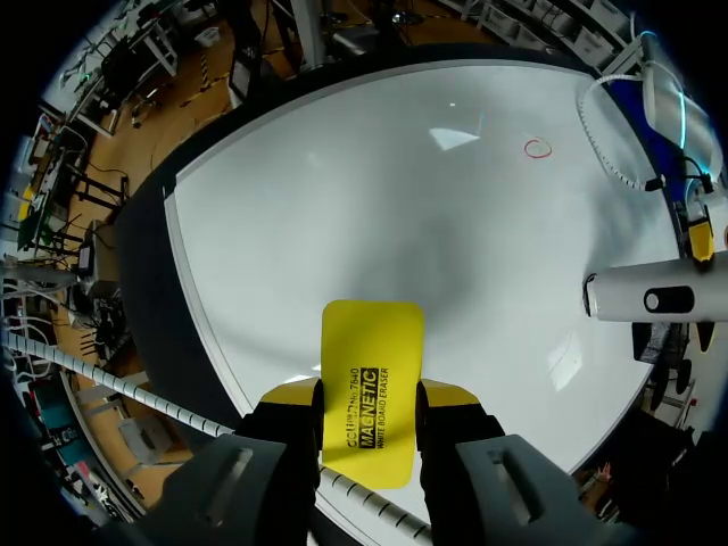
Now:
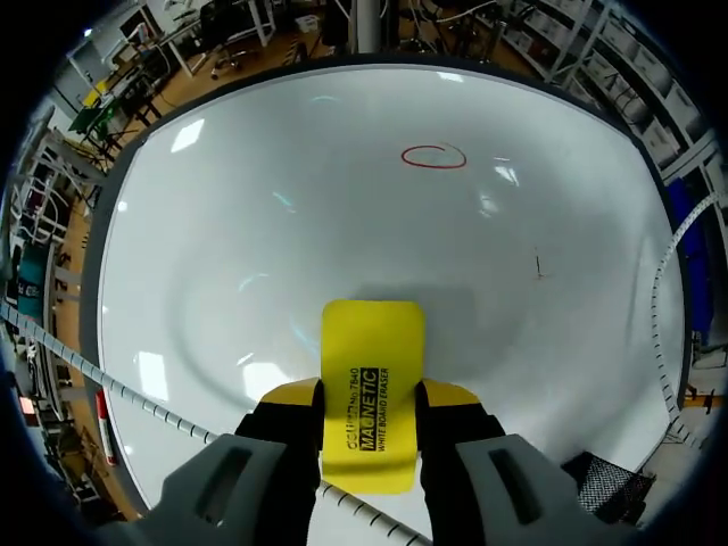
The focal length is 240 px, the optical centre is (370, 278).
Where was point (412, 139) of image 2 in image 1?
[521, 137]
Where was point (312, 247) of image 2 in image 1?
[522, 229]
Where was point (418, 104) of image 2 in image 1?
[502, 103]
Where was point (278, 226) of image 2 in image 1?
[495, 222]
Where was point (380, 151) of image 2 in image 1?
[514, 150]
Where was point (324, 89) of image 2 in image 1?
[427, 91]
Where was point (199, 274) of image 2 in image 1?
[448, 287]
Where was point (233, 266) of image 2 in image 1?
[479, 265]
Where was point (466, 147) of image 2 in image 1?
[545, 136]
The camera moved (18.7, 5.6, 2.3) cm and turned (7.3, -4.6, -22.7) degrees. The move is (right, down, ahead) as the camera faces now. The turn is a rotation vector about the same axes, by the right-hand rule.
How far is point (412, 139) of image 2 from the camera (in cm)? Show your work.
Match in image 1: (521, 137)
Lens distortion: too large to triangulate
Estimated depth ≈ 16.2 cm
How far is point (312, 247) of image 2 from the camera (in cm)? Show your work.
Match in image 1: (522, 229)
Lens distortion: too large to triangulate
Estimated depth ≈ 14.6 cm
